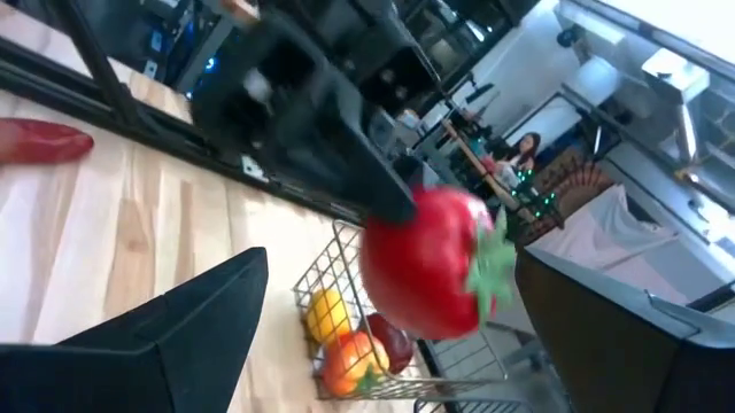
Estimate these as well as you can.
Best lateral move for the gripper to clear the red pepper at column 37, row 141: right.
Since the red tomato at column 417, row 252 won't move, the red pepper must go to the right in the image to meet it.
Vertical direction in the photo, the red tomato at column 417, row 252 to the red pepper: up.
The depth of the red tomato at column 417, row 252 relative to the red pepper, from the camera's perspective: closer.
